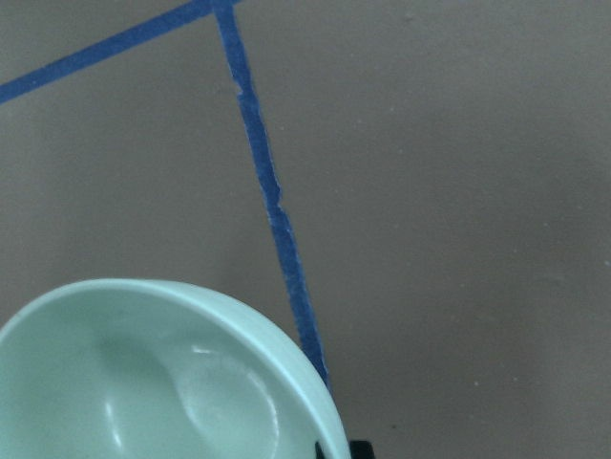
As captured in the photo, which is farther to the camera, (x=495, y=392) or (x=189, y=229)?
(x=189, y=229)

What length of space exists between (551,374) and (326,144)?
13.6 cm

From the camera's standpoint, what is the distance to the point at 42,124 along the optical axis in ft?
0.788

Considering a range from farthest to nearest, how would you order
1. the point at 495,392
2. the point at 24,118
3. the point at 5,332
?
the point at 24,118
the point at 495,392
the point at 5,332

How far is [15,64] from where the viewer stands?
244mm

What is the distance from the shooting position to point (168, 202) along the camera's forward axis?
0.730 ft

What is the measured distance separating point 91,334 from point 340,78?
0.152 m

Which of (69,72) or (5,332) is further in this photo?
(69,72)

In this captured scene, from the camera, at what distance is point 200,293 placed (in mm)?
189

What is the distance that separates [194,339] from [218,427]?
38mm

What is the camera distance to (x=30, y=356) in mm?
170

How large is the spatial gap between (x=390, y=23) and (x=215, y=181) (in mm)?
108

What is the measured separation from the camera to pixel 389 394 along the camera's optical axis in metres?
0.198

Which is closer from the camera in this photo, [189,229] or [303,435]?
[303,435]

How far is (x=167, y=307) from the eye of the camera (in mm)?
178

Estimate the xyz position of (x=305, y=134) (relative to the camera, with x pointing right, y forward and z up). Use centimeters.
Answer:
(-0.1, 20.5, 4.4)

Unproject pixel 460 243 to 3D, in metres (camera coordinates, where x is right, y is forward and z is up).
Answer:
(0.066, 0.190, -0.007)

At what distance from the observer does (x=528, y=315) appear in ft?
0.604

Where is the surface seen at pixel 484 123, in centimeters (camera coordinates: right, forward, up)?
(7.5, 18.7, 4.4)

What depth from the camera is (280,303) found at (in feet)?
0.686

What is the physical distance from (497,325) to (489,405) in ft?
0.114

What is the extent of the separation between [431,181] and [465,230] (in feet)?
0.085

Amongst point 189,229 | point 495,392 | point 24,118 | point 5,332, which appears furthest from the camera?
point 24,118
